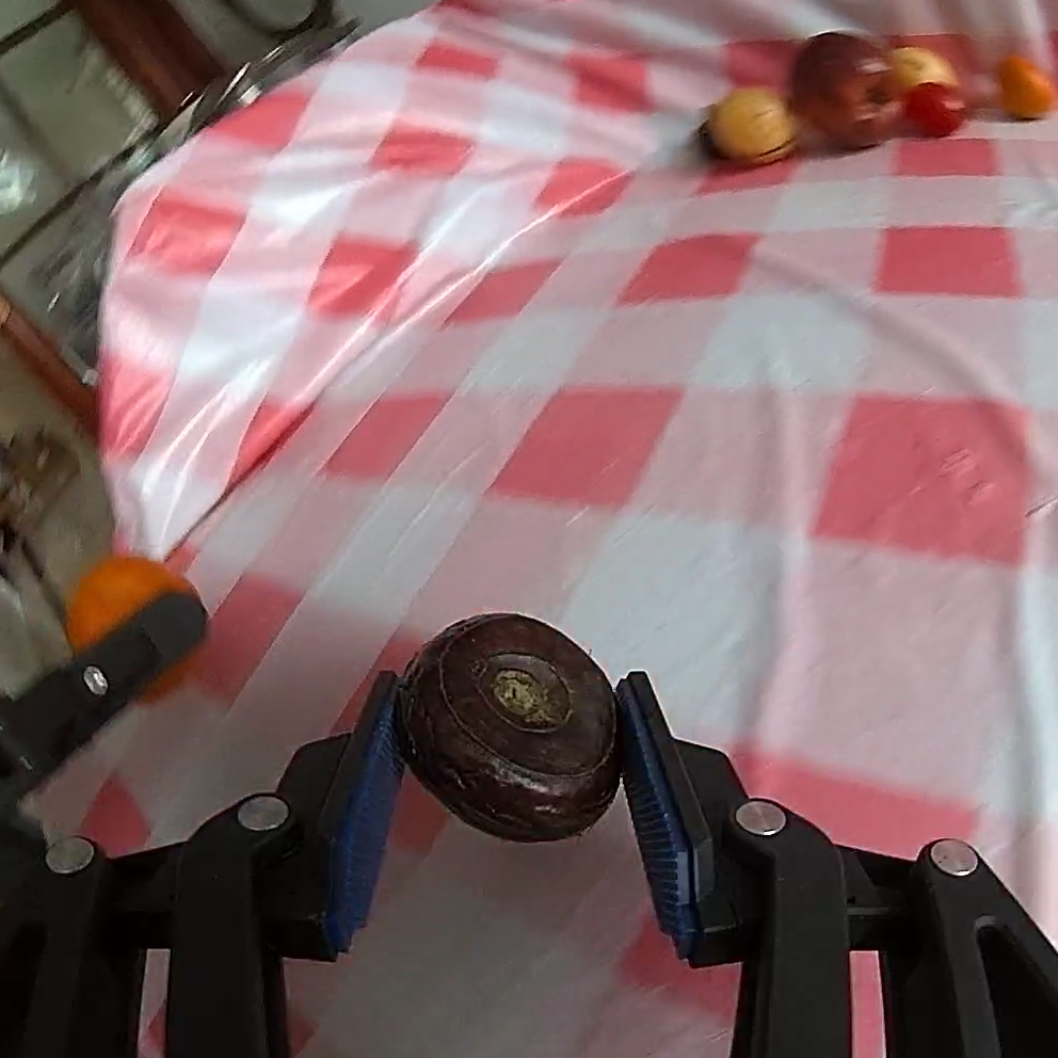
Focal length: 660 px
Input: gripper aperture needed for the dark brown fruit seen at (503, 705)?
1. 1.4 inches
2. 0.8 inches
Output: 1
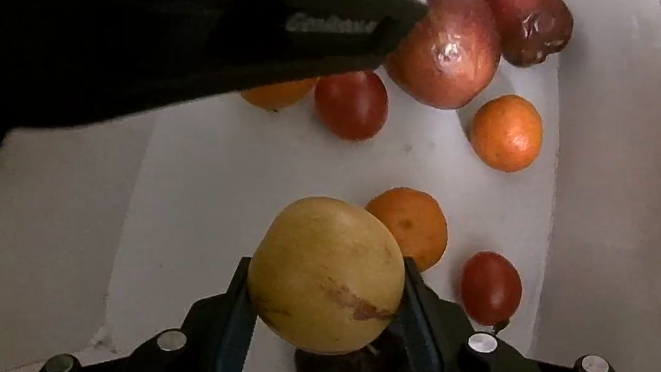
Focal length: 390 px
Input: gripper aperture needed for the plain yellow fruit seen at (326, 271)?
1. 1.7 inches
2. 0.8 inches
Output: 1
